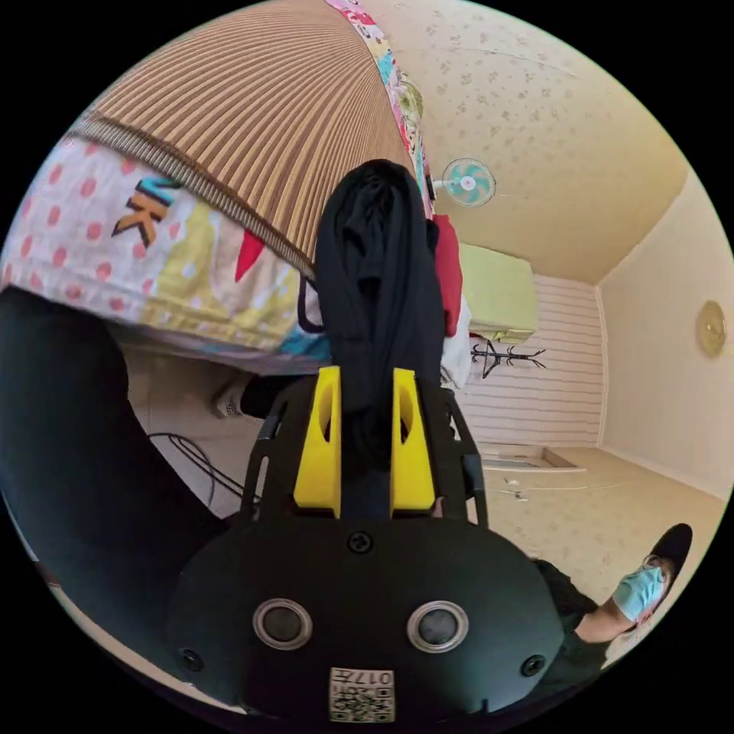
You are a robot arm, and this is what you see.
Is the distance from the camera to the spot at pixel (192, 366) smaller than the distance from the camera to the spot at pixel (239, 303)? -> no
Does this frame include the red garment? -> yes
Where in the image do you see the coat rack, and how far from the camera (in inches)? If something is missing from the image, reply "missing". -> (505, 355), 78 in
What is the depth value of the spot at pixel (192, 286)? Roughly is fine. -> 4 in
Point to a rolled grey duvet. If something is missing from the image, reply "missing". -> missing
